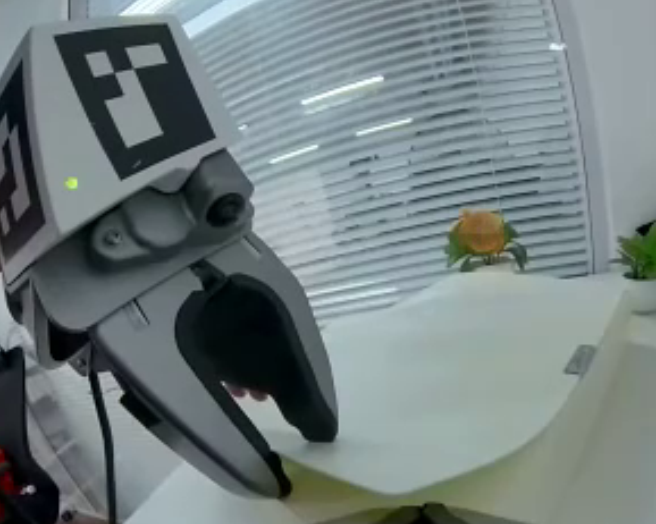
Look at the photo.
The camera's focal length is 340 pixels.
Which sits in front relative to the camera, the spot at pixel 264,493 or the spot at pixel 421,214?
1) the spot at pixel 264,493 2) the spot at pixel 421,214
1

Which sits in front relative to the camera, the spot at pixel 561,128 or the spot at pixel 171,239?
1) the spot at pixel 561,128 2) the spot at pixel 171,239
2

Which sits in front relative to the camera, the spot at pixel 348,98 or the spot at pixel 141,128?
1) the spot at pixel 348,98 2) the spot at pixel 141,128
2

